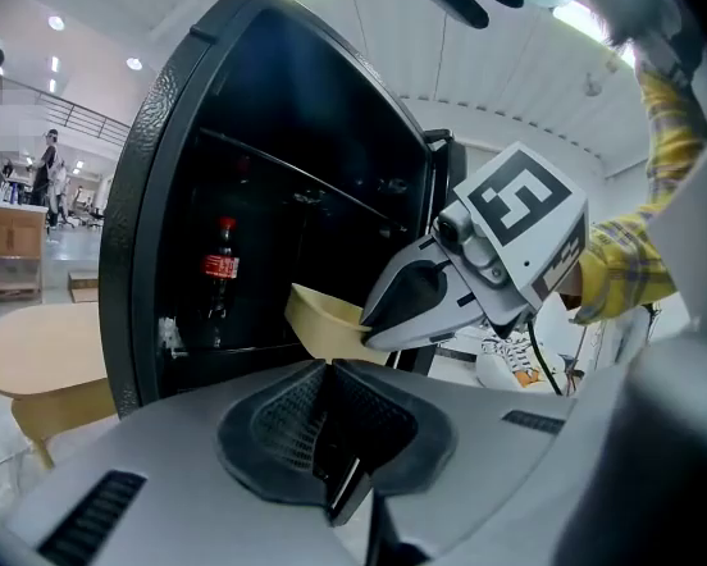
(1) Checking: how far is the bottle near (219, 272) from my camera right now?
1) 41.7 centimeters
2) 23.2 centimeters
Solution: 2)
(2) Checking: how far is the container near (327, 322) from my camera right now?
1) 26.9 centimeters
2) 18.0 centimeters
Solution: 2)
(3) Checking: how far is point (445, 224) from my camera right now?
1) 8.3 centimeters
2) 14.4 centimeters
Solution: 2)
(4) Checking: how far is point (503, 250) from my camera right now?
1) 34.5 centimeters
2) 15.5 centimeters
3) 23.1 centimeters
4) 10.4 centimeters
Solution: 4)
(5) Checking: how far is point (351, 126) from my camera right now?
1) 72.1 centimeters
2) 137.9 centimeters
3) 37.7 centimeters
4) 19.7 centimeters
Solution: 4)
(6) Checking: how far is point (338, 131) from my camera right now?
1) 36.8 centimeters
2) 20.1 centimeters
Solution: 2)
